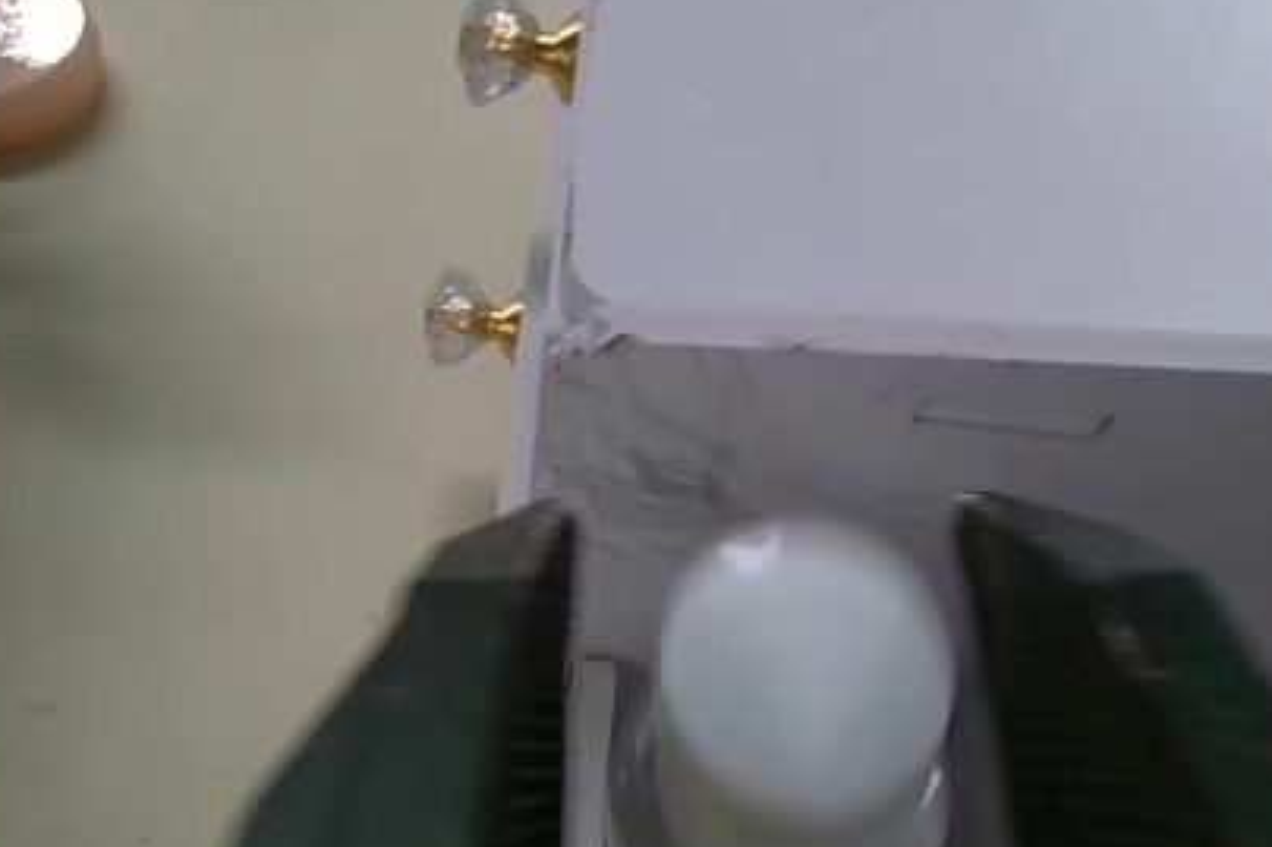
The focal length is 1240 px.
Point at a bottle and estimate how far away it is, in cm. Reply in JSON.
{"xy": [776, 804], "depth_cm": 9.3}
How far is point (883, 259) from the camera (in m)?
0.11
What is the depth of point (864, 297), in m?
0.11
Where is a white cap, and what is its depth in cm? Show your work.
Position in the image: (804, 672)
Opposite edges: (806, 521), (806, 835)
Size in pixels = 835 - 521 = 314 px
True size ≈ 2.4 cm
Distance = focal length × true size / size in pixels = 1240 × 2.4 / 314 = 9.5 cm
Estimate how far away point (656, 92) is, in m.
0.13
